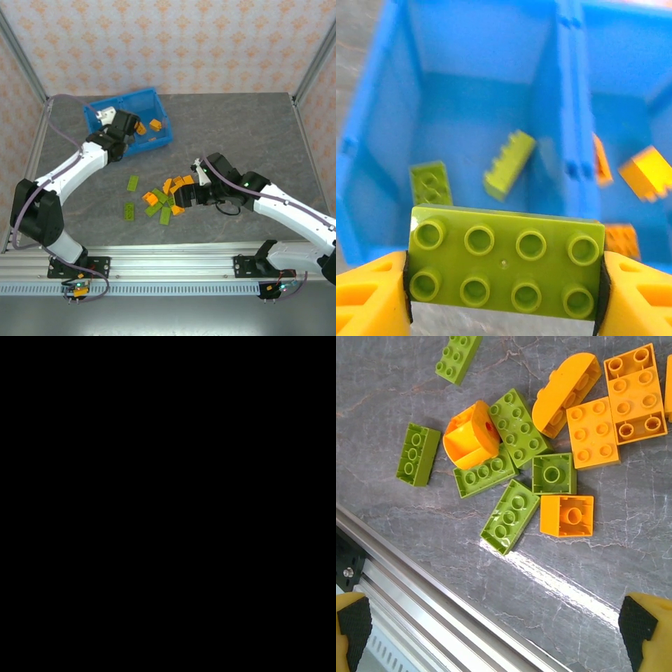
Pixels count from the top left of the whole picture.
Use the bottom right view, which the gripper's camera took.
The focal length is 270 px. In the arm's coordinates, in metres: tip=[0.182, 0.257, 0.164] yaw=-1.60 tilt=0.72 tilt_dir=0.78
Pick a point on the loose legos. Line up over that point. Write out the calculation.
Loose legos: at (508, 476)
Where the gripper would land: (593, 547)
Offset right in the image ≈ -0.069 m
Offset up in the image ≈ 0.061 m
Image right, in the arm's axes = (cos(yaw), sin(yaw)) = (cos(-1.60), sin(-1.60)) = (-0.029, -1.000)
Image up, in the arm's axes = (-sin(yaw), cos(yaw)) = (1.000, -0.029)
Move = offset right × image right + offset up × image up = -0.069 × (-0.029, -1.000) + 0.061 × (1.000, -0.029) = (0.063, 0.067) m
New position = tip + move = (0.182, 0.257) + (0.063, 0.067) = (0.245, 0.324) m
Length of the move = √(0.063² + 0.067²) = 0.092 m
Lined up before moving (within 0.02 m)? 0.092 ≥ 0.02, so no
